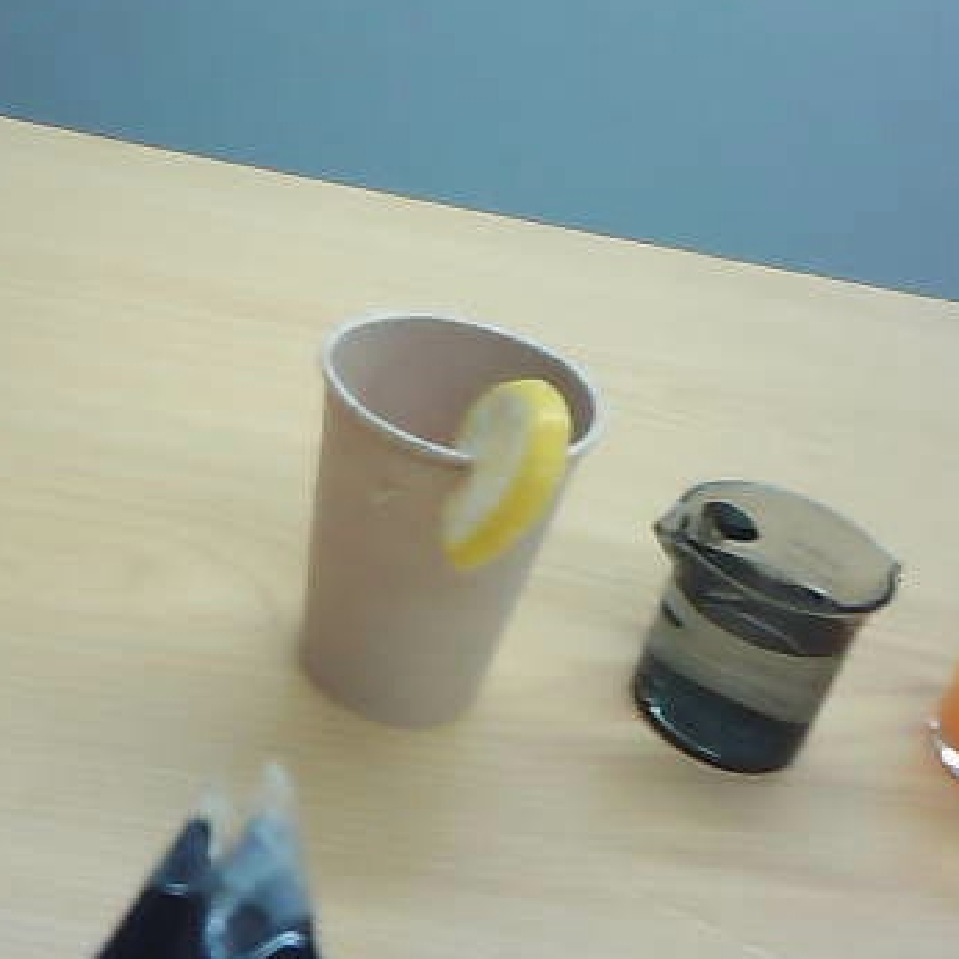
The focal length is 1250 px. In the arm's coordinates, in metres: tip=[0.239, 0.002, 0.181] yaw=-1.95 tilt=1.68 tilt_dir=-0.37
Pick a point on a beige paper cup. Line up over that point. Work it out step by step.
Beige paper cup: pixel (397, 641)
Spot straight below the gripper: below the picture
Offset right in the picture ≈ 0.039 m
Offset up in the picture ≈ 0.199 m
Picture right, in the arm's axes = (cos(yaw), sin(yaw)) = (cos(-1.95), sin(-1.95)) = (-0.370, -0.929)
Picture up, in the arm's axes = (-sin(yaw), cos(yaw)) = (0.929, -0.370)
Move = offset right × picture right + offset up × picture up = 0.039 × (-0.370, -0.929) + 0.199 × (0.929, -0.370) = (0.170, -0.110) m
Goal = tip + move = (0.239, 0.002) + (0.170, -0.110) = (0.409, -0.108) m
Length of the move = √(0.170² + (-0.110)²) = 0.202 m
Lined up before the move (within 0.02 m)? 0.202 ≥ 0.02, so no
